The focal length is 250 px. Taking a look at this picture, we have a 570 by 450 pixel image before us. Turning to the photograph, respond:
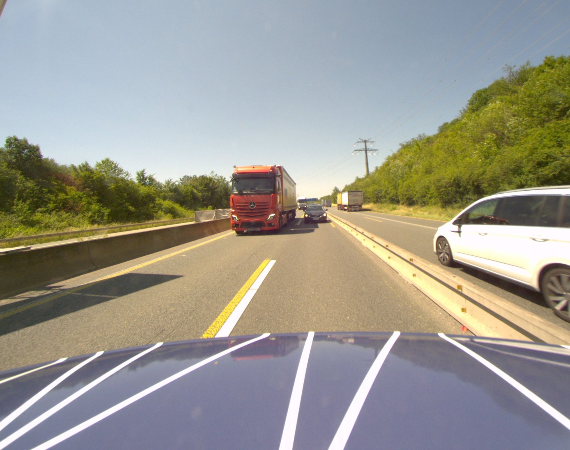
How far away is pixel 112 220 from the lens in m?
39.2

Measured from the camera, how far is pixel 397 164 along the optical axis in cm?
4410

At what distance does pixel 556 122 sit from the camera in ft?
47.7

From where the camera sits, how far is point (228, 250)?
997 centimetres

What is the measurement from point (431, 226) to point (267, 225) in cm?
976

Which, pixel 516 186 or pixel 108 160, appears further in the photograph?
pixel 108 160

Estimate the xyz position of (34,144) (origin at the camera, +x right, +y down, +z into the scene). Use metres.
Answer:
(-31.29, -10.31, 34.96)

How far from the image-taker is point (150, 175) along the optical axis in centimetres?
5445

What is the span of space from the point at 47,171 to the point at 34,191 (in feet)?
14.8

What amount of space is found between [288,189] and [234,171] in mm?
5930

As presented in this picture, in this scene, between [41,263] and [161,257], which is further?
[161,257]

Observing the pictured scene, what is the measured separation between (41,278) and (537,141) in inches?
824

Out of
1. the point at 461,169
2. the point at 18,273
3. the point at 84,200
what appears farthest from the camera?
the point at 84,200

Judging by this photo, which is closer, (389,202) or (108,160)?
(389,202)

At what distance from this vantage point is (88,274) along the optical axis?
23.9 feet

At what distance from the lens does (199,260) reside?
8615mm

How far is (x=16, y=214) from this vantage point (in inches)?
1147

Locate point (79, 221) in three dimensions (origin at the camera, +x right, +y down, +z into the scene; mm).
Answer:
(-24239, -575, 33247)

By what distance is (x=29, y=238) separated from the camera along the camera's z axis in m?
24.0

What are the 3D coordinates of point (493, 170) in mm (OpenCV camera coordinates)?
(14160, -3678, 15383)

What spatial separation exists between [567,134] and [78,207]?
47464 millimetres

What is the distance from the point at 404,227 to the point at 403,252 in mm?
7311

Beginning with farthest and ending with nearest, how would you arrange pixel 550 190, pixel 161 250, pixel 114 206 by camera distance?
1. pixel 114 206
2. pixel 550 190
3. pixel 161 250
